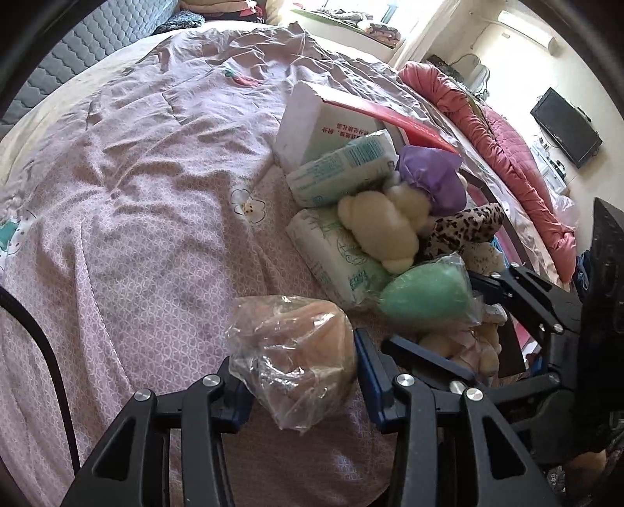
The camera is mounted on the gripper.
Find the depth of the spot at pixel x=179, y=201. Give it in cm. 14.1 centimetres, roughly.
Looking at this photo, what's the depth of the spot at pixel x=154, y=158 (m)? It's about 0.150 metres away.
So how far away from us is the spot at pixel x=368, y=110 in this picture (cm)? It's about 15.3 centimetres away.
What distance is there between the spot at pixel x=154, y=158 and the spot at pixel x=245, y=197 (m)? Straight line: 0.093 metres.
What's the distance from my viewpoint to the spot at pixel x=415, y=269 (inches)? Maybe 5.4 inches.
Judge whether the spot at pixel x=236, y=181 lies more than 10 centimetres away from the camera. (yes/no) Yes
